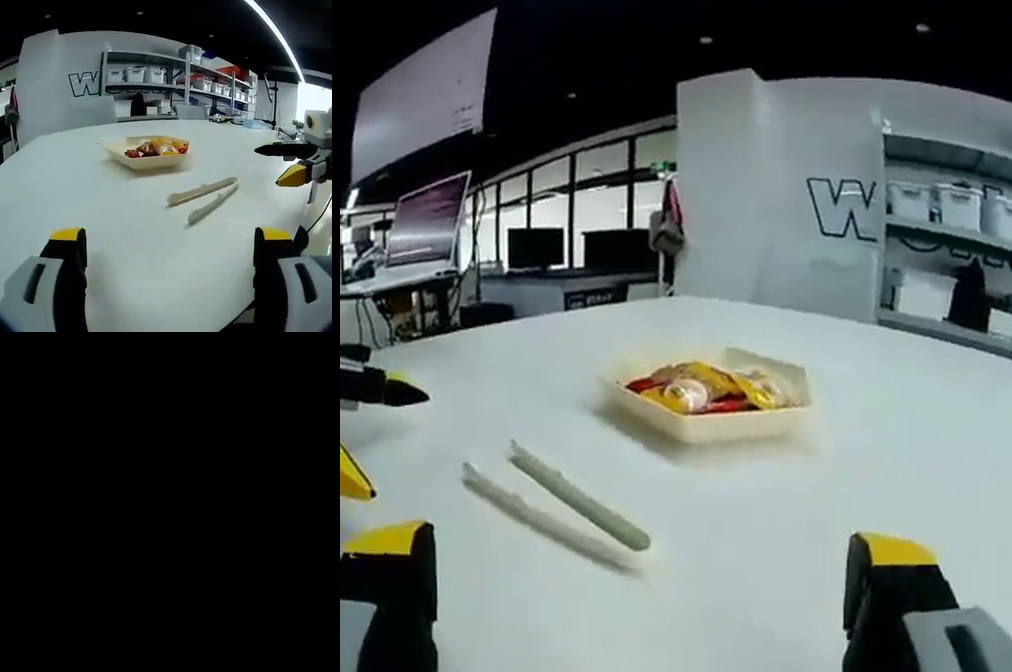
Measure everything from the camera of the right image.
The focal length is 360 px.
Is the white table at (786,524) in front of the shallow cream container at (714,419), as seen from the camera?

Yes

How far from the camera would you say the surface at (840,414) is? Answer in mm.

350

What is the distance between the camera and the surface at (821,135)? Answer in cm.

236.7

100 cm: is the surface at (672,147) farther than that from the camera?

Yes

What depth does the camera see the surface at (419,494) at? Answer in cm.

17.7

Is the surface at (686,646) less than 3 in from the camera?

No

